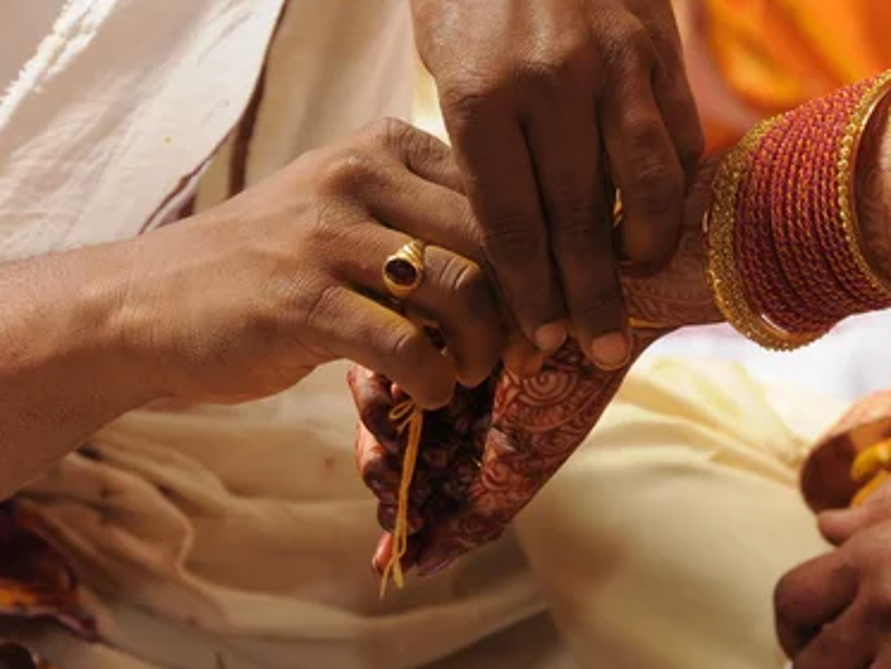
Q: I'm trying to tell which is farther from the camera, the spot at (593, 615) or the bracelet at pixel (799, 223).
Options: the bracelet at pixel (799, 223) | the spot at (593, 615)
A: the spot at (593, 615)
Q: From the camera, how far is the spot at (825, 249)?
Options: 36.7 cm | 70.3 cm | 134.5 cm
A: 70.3 cm
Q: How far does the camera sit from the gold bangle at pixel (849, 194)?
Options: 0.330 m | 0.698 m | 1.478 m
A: 0.698 m
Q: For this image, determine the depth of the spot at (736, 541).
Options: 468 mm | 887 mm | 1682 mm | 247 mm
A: 887 mm
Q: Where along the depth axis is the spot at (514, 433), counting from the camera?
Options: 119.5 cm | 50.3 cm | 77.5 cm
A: 77.5 cm
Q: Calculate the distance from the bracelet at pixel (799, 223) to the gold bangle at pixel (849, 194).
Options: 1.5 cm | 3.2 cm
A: 1.5 cm
